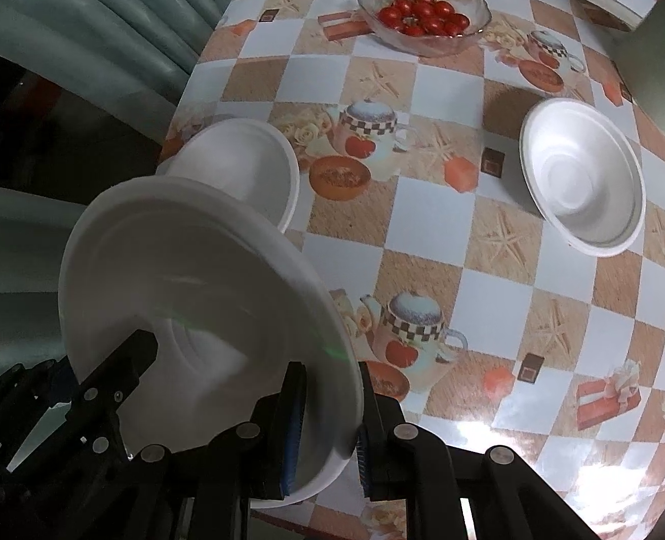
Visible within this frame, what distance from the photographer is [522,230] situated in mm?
220

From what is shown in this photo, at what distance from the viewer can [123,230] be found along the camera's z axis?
108 mm

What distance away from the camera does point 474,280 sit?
0.228 meters

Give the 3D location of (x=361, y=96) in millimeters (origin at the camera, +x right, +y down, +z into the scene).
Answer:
(27, -156, 250)

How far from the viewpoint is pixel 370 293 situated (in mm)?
246

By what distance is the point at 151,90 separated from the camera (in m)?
0.526

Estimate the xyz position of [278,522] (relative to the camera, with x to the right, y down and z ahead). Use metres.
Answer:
(-0.058, 0.274, 0.255)

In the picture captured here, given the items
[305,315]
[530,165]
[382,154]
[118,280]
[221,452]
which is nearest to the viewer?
[221,452]

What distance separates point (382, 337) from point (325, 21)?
1.071 feet

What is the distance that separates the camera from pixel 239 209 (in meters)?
0.083

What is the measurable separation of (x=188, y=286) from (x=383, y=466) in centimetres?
11.8

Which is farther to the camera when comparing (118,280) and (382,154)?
(382,154)

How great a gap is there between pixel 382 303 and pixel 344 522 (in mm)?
230

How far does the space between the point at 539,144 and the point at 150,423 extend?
1.112ft

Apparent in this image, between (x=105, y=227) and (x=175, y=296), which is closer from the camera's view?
(x=105, y=227)

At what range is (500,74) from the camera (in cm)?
22.2

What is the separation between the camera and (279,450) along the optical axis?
0.228 ft

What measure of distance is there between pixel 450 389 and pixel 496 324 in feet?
0.215

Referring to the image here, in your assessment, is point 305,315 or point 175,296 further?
point 175,296

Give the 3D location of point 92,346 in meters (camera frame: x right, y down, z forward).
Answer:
(-0.125, 0.038, 0.124)

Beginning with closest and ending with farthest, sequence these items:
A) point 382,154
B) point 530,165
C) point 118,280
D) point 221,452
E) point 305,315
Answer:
point 221,452 < point 305,315 < point 118,280 < point 530,165 < point 382,154

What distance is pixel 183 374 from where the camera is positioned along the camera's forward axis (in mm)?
149

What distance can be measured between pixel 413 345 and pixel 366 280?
64 mm
